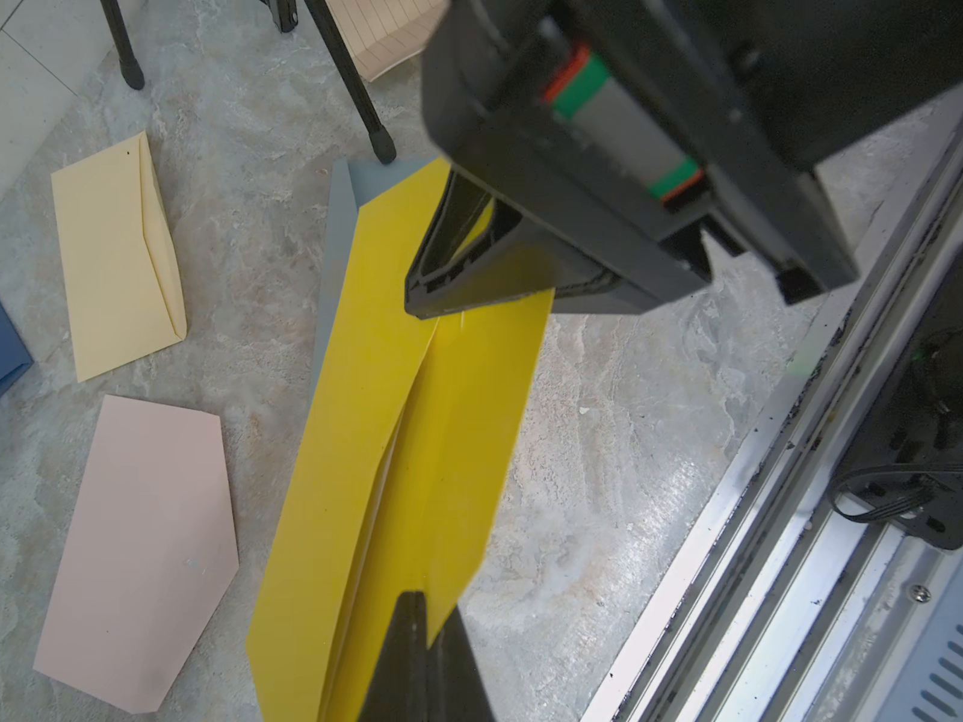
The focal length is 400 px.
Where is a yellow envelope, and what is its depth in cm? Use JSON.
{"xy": [120, 269], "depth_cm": 37.8}
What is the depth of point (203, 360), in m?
0.353
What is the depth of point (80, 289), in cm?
38.1
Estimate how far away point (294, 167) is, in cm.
37.1
